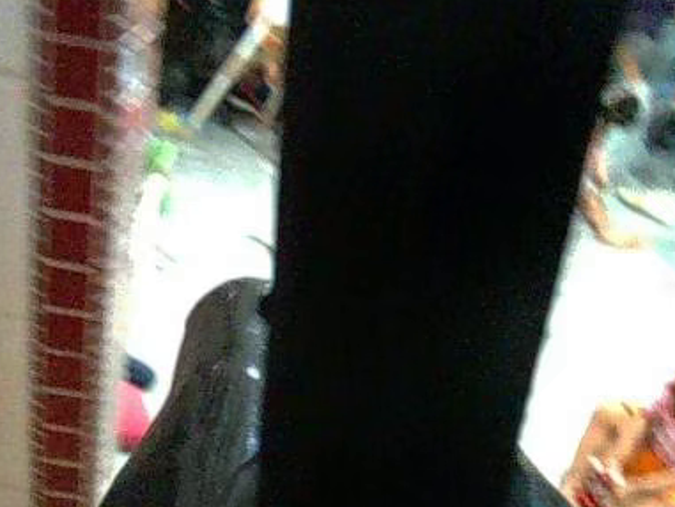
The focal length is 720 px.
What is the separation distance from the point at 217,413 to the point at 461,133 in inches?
1.36

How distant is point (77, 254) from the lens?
665 mm

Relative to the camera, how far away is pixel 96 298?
68.6 centimetres

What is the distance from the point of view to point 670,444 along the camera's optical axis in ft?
4.278

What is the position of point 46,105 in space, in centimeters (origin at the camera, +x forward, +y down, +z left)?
(60.6, -12.7, 24.9)

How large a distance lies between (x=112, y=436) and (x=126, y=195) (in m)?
0.326

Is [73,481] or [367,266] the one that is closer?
[367,266]

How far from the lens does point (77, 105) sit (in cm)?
60.5

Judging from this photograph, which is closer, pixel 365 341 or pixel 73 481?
pixel 365 341

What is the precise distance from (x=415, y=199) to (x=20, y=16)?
618mm

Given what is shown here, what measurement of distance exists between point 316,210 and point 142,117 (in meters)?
0.666

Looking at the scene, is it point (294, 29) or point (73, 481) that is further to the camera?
point (73, 481)

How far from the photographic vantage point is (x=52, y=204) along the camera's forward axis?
644 millimetres

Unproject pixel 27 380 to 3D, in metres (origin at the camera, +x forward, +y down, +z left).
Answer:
(0.733, 0.135, 0.331)

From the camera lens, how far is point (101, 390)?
73.6 cm

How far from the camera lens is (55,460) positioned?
77.8 centimetres

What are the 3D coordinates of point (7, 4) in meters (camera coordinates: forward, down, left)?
(0.574, -0.202, 0.267)

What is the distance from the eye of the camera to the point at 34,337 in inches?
27.89

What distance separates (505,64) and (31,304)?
0.719 meters

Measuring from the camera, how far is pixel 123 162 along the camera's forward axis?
629mm
